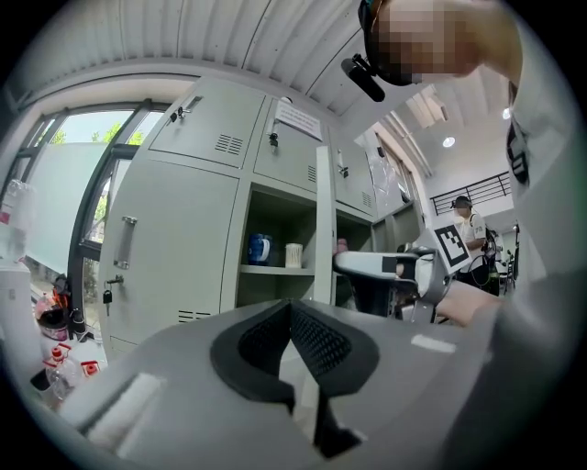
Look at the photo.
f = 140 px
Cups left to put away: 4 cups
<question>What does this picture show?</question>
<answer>A wide-angle view past black gripper jaws shows a room with pale grey metal cabinets, open shelves holding cups, and people nearby.</answer>
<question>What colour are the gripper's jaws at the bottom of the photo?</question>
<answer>Black</answer>
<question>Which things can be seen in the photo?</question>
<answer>Metal cabinets, keys, a mug, a cup, windows, clear bottles, a gripper and people are in view.</answer>
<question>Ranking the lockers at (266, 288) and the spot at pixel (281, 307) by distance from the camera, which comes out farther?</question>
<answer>lockers at (266, 288)</answer>
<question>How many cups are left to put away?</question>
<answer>There are 4 cups left to put away.</answer>
